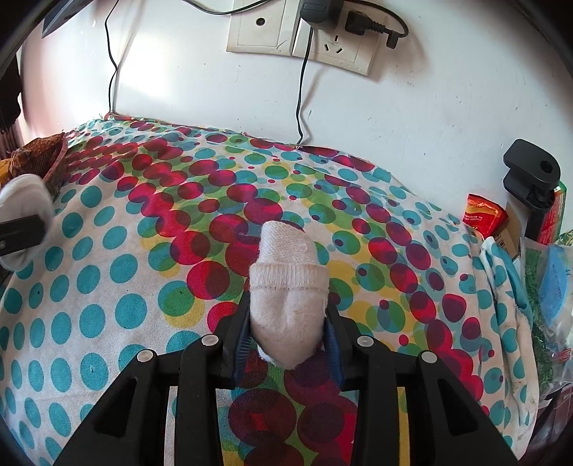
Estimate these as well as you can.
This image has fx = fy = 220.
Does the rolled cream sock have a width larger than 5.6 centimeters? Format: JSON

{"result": false}

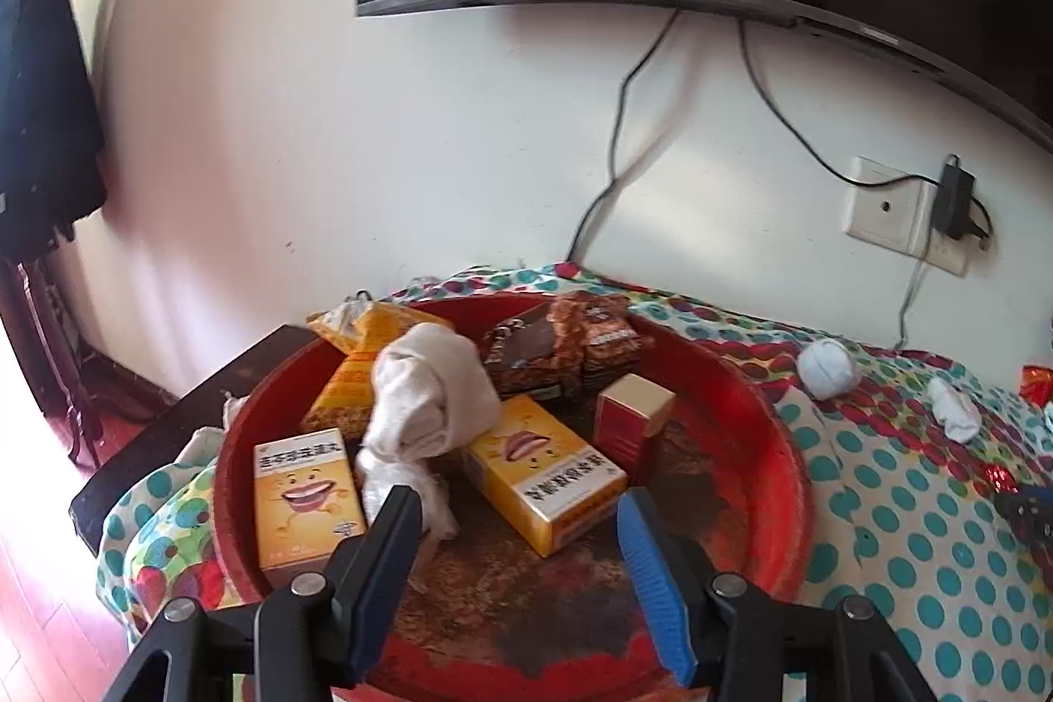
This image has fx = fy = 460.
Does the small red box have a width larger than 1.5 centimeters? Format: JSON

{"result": true}

